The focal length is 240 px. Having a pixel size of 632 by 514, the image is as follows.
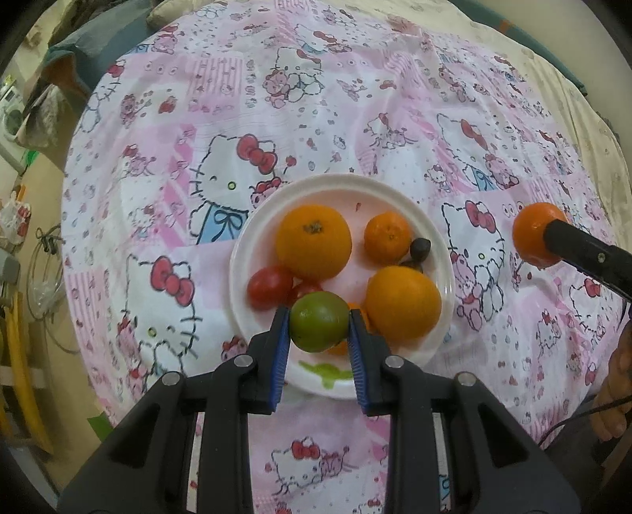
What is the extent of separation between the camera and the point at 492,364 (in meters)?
0.189

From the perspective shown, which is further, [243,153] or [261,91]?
[261,91]

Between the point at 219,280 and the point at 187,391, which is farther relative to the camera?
the point at 219,280

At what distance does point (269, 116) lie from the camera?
10.33 inches

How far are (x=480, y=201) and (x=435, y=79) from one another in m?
0.252

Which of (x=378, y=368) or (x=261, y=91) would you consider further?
(x=261, y=91)

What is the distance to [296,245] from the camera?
17.6cm

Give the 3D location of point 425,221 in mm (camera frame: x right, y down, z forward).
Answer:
(106, -32, 222)

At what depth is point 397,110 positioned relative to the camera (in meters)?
0.288

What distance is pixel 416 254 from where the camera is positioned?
0.690 ft

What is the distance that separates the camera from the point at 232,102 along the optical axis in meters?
0.265

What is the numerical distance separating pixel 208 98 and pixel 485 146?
40.7 centimetres

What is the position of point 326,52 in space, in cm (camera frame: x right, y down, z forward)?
(1.7, -35.0, 31.8)

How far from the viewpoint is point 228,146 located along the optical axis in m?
0.240

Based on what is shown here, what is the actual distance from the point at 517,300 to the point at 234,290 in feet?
1.046

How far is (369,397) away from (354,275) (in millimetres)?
157

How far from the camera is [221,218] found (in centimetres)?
21.3
